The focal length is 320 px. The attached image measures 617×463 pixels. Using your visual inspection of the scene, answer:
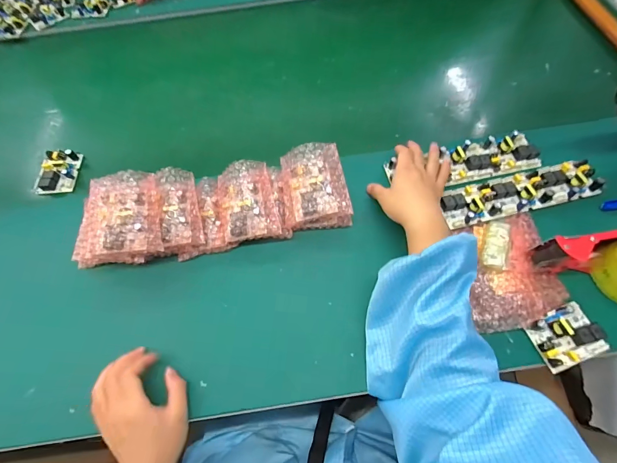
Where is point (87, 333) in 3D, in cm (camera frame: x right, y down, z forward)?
(-47.6, 22.0, 69.0)

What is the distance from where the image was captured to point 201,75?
0.695 metres

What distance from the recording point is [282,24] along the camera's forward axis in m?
0.755

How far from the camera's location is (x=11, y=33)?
0.754 meters

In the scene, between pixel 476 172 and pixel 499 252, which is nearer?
pixel 499 252

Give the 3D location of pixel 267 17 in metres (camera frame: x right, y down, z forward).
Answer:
(-0.098, -0.515, 0.771)

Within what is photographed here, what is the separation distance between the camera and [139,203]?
436 mm

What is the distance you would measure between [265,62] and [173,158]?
30.5 cm

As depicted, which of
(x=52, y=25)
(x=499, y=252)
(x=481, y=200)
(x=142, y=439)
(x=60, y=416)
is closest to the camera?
(x=142, y=439)

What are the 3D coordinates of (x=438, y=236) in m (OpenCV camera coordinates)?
(0.157, 0.006, 0.387)

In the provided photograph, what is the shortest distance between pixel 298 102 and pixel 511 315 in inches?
20.20

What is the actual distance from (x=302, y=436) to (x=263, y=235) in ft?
1.161

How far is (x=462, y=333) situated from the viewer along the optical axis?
335mm

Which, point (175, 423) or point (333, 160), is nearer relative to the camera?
point (175, 423)

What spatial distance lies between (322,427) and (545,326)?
0.366m

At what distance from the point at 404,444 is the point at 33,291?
0.688m

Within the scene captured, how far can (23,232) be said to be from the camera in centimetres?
57.8

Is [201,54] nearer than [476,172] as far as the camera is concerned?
No

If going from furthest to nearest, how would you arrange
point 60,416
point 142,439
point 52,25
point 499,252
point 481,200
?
point 52,25, point 60,416, point 481,200, point 499,252, point 142,439

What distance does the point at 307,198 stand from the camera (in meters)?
0.451

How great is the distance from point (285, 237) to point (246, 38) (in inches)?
21.81

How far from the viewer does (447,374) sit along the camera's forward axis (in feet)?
1.114

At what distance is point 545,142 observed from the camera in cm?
58.3
